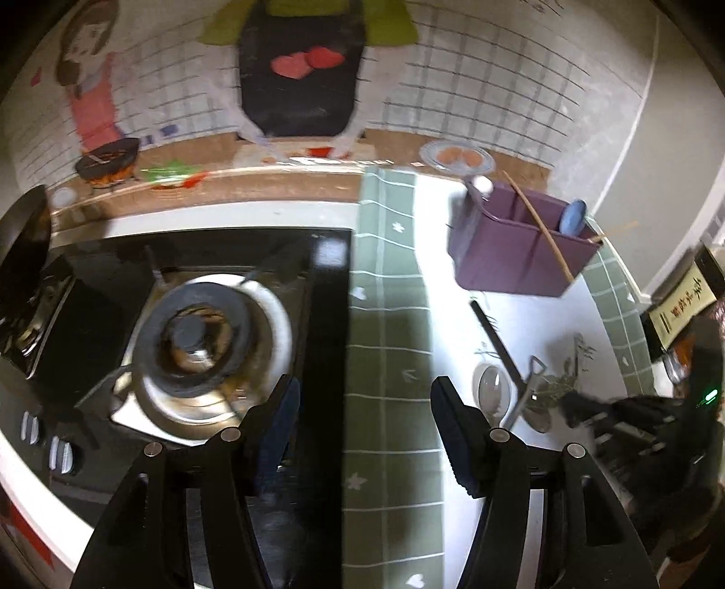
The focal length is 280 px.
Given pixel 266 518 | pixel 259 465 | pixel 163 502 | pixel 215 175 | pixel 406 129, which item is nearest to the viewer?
pixel 163 502

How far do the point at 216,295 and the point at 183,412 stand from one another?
0.379 feet

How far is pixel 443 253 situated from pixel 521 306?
0.400 feet

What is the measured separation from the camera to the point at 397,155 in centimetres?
35.3

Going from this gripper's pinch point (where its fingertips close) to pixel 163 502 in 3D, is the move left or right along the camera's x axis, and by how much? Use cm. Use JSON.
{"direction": "left", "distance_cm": 4.8}

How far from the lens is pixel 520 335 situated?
0.937 ft

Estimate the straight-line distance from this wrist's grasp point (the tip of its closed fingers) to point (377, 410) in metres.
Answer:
0.104

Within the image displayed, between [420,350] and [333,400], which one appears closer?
[333,400]

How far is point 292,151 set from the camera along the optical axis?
34.5 cm

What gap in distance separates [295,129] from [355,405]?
1.145 ft

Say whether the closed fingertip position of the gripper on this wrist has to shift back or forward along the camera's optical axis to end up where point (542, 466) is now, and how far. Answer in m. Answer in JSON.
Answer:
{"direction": "back", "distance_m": 0.071}

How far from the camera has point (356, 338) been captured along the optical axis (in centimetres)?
25.8

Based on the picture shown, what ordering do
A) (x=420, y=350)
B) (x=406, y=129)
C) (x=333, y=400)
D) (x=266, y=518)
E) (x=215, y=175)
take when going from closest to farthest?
(x=266, y=518) → (x=333, y=400) → (x=420, y=350) → (x=406, y=129) → (x=215, y=175)

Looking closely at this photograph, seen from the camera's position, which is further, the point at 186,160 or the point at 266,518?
the point at 186,160

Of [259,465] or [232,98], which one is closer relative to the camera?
[259,465]

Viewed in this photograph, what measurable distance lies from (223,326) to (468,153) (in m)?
0.387

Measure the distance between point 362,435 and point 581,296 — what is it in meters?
0.379

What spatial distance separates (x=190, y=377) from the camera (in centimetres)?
19.1

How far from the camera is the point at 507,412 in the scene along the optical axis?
231mm

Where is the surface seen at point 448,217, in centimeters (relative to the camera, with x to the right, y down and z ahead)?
(11.9, -12.4, 36.3)

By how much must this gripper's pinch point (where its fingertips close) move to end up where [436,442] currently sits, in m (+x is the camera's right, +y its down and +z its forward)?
(0.062, 0.081, 0.080)

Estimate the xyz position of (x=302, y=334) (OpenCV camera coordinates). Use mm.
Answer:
(-58, 26, 259)

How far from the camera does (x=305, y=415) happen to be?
0.214 meters

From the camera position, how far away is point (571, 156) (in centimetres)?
31.1

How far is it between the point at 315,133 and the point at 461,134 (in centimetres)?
20.2

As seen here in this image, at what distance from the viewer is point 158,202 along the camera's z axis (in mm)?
368

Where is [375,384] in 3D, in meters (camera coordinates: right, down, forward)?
(0.010, 0.067, 0.233)
